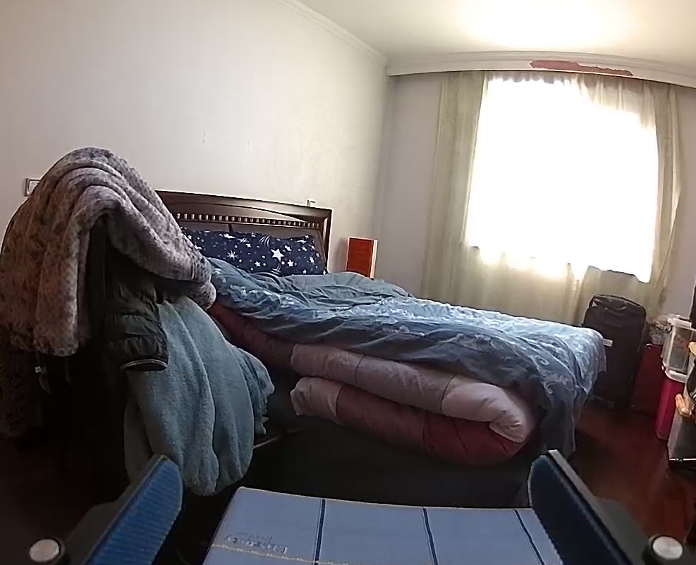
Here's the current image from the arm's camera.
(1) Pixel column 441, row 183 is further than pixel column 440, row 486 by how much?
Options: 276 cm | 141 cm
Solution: 276 cm
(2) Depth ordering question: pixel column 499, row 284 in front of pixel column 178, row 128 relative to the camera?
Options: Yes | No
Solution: No
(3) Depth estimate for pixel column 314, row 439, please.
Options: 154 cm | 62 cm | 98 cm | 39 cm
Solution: 98 cm
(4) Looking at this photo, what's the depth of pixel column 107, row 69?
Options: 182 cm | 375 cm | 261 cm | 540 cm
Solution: 182 cm
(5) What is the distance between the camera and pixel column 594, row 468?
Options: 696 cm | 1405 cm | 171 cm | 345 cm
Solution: 171 cm
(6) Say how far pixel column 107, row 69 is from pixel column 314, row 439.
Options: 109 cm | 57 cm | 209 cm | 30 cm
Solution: 209 cm
